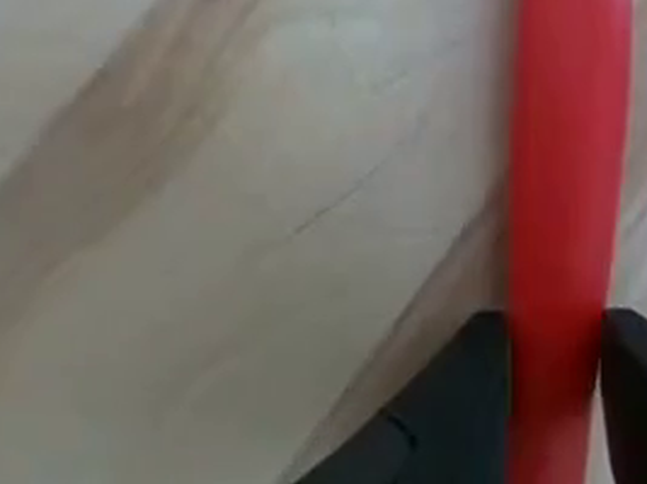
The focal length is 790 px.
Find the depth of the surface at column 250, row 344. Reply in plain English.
Relative to the camera, the surface at column 250, row 344 sits at a depth of 85 millimeters.
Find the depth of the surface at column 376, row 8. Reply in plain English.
Relative to the camera, the surface at column 376, row 8 sits at a depth of 82 millimeters.
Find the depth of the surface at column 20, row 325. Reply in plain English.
Relative to the camera, the surface at column 20, row 325 sits at a depth of 81 millimeters.
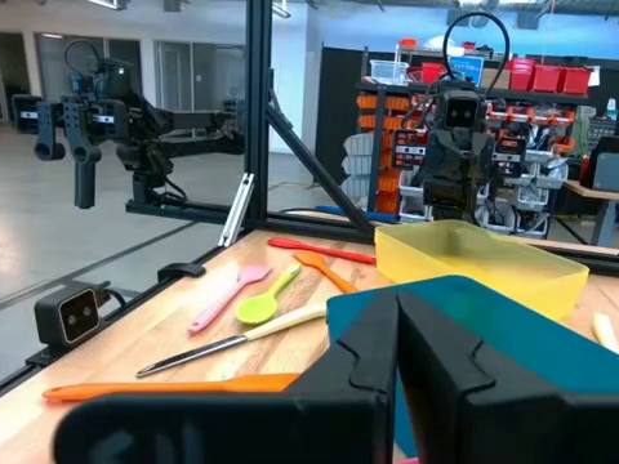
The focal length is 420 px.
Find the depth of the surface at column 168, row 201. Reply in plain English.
Relative to the camera, the surface at column 168, row 201 sits at a depth of 895 millimeters.
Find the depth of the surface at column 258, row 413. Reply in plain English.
Relative to the camera, the surface at column 258, row 413 sits at a depth of 35 millimeters.
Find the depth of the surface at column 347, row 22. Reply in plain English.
Relative to the camera, the surface at column 347, row 22 sits at a depth of 4094 millimeters.
